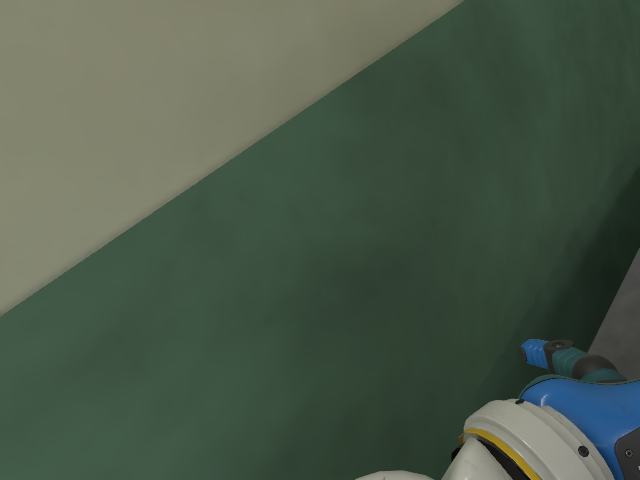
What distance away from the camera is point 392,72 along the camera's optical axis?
0.620 m

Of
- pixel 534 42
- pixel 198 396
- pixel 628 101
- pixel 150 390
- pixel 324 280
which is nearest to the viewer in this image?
pixel 150 390

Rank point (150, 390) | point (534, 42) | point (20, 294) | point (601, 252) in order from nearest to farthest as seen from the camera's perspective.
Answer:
1. point (20, 294)
2. point (150, 390)
3. point (534, 42)
4. point (601, 252)

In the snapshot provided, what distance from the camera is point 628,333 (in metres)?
0.629

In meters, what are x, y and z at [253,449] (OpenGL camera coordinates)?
(-0.058, -0.183, -0.485)

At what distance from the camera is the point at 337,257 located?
558 millimetres

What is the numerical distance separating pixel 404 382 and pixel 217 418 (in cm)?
24.5

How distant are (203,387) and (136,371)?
6.1cm

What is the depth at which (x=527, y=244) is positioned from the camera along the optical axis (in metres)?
0.824

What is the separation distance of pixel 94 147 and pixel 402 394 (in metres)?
0.416

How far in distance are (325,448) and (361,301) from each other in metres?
0.150

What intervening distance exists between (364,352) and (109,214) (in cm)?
30.0

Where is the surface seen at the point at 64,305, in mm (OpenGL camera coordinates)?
(-175, -45, -380)

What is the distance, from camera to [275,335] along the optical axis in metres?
0.503

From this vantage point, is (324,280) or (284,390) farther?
(324,280)

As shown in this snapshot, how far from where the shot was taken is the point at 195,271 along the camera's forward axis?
1.473 ft

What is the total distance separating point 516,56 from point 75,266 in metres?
0.686

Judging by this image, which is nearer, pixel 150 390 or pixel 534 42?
pixel 150 390

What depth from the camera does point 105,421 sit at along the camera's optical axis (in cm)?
39.8

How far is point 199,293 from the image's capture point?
1.480 feet

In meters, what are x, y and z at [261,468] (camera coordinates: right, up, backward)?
(-0.052, -0.202, -0.491)

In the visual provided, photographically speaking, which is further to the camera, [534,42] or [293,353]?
[534,42]

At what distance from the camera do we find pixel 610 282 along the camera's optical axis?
1039 mm
